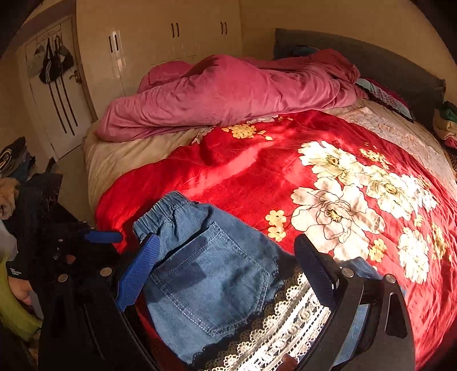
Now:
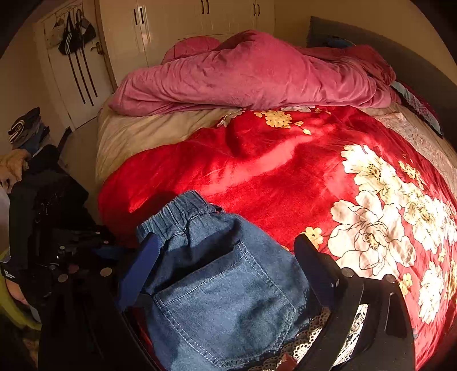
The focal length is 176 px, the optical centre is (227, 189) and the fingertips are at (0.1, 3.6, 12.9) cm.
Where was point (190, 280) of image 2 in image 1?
[179, 255]
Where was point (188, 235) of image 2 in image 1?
[174, 221]
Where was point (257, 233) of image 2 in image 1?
[228, 217]
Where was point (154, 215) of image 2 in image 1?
[147, 212]
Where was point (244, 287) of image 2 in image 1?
[223, 259]
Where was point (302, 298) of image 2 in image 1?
[273, 264]
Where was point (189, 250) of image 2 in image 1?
[176, 233]
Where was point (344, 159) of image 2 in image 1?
[301, 154]
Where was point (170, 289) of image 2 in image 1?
[163, 265]
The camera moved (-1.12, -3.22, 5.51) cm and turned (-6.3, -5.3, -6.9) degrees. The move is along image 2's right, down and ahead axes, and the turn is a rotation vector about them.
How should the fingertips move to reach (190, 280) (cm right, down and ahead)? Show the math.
In image 1: (179, 255)
Lens distortion: too large to triangulate
Estimated depth ≈ 13.9 cm
Right of the camera ≈ -3.2 cm
Down from the camera ≈ 8.1 cm
From the fingertips = (right, down, depth) - fingertips = (-3.2, 8.1, 13.9) - (0.1, 3.6, 12.9) = (-3.3, 4.5, 1.0) cm
If I closed now, would that point be between the fingertips? no
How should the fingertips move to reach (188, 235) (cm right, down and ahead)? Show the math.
In image 1: (174, 221)
Lens distortion: small
With the camera's turn undone = (174, 221) rotated by (6.3, 5.3, 6.9) degrees = (190, 195)
Disparity in y = 195 - 235 = -40 px
Pixels from centre = 195 - 189 = 6 px
Depth = (focal length × move down - pixels from centre × move ahead) / disparity = (176 × (-3.22) - 6 × 5.51) / (-40) = (-566.72 - 33.06) / (-40) = -599.78 / (-40) = 15.0 cm
Right of the camera ≈ -3.5 cm
Down from the camera ≈ 4.2 cm
From the fingertips = (right, down, depth) - fingertips = (-3.5, 4.2, 15.0) - (0.1, 3.6, 12.9) = (-3.6, 0.6, 2.1) cm
If I closed now, would that point be between the fingertips? no
